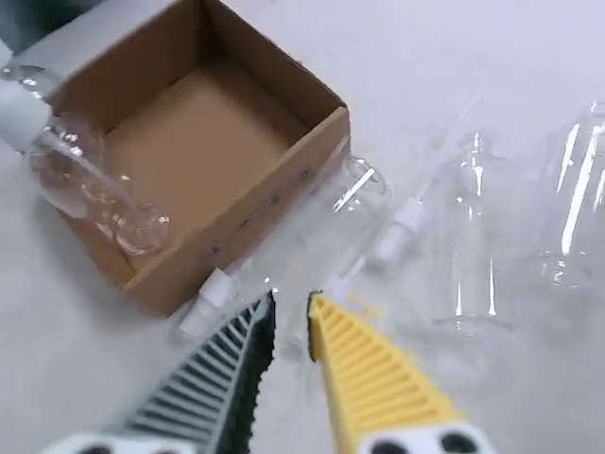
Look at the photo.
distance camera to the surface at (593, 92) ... 287 mm
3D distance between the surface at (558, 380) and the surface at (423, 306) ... 75 mm
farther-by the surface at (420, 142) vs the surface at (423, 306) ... 53 mm
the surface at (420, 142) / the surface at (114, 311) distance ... 231 mm
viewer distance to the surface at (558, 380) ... 220 mm
